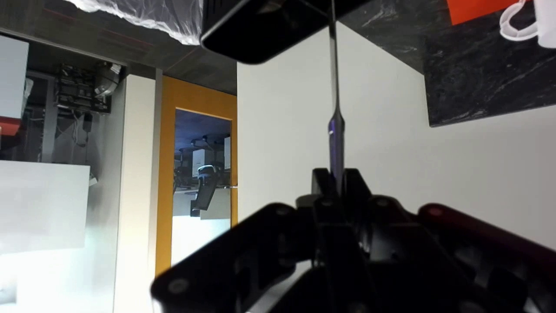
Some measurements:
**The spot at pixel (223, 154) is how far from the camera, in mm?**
4244 millimeters

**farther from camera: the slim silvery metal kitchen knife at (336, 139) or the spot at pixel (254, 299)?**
the slim silvery metal kitchen knife at (336, 139)

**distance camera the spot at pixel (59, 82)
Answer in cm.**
247.0 centimeters

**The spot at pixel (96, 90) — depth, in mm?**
2447 millimeters

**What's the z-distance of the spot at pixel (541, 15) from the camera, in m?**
0.312 meters

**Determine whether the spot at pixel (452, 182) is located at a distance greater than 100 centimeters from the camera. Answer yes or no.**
no

